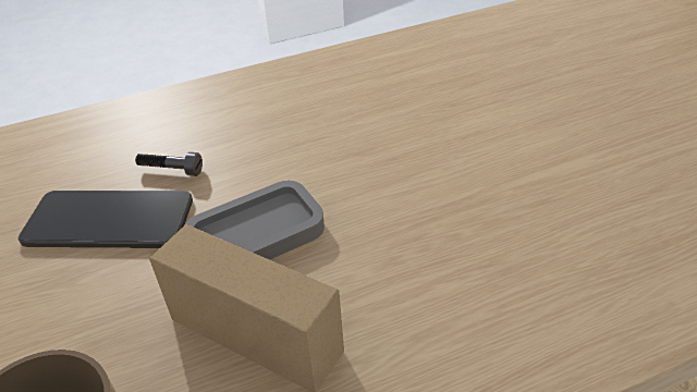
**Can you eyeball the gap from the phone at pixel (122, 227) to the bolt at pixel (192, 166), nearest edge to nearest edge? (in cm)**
approximately 2.2 cm

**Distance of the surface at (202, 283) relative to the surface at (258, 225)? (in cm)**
approximately 13.1 cm

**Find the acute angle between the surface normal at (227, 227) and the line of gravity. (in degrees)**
approximately 0°

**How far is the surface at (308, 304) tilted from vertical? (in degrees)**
approximately 90°

